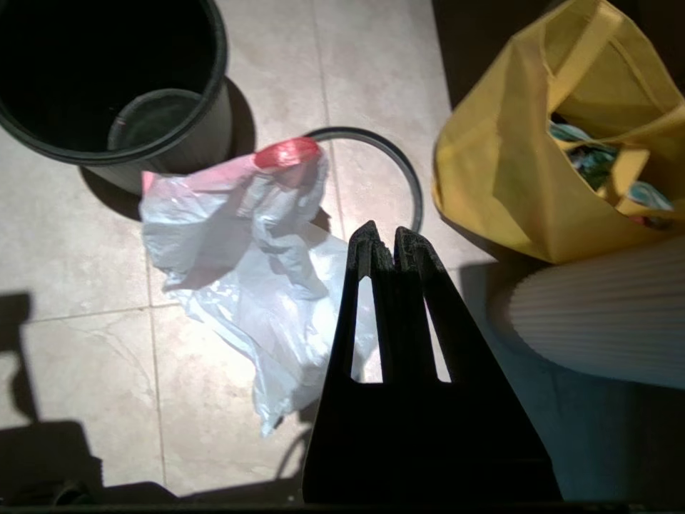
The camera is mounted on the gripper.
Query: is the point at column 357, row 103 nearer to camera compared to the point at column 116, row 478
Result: no
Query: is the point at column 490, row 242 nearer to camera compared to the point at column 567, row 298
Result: no
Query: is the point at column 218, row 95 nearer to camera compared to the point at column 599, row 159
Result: yes
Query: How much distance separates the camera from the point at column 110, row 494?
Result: approx. 65.1 cm
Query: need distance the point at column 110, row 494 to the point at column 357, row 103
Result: approx. 69.4 cm
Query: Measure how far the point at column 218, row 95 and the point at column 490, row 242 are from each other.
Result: approx. 48.1 cm
